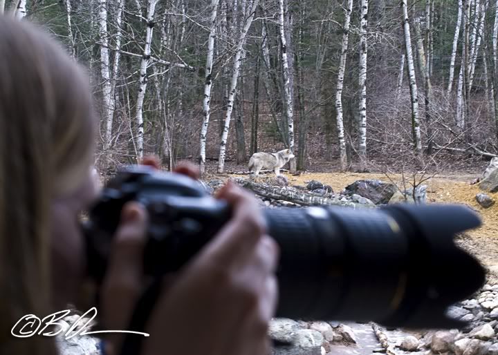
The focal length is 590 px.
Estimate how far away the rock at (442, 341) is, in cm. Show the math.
Endpoints: (430, 342), (454, 342)
Actual span ≈ 20.7 cm
Span in pixels = 454 - 430 = 24 px
Distance = focal length · actual span / span in pixels = 590 · 20.7 / 24 = 508.9 cm
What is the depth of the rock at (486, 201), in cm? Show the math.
Endpoints: (477, 193), (490, 206)
Actual span ≈ 31.3 cm
Span in pixels = √((490 - 477)² + (206 - 193)²) = 18 px
Distance = focal length · actual span / span in pixels = 590 · 31.3 / 18 = 1025.9 cm
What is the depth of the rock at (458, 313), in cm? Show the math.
Endpoints: (447, 310), (469, 313)
Actual span ≈ 21.2 cm
Span in pixels = √((469 - 447)² + (313 - 310)²) = 22 px
Distance = focal length · actual span / span in pixels = 590 · 21.2 / 22 = 568.5 cm
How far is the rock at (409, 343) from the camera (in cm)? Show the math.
Endpoints: (400, 343), (419, 343)
Actual span ≈ 16.8 cm
Span in pixels = 419 - 400 = 19 px
Distance = focal length · actual span / span in pixels = 590 · 16.8 / 19 = 521.7 cm
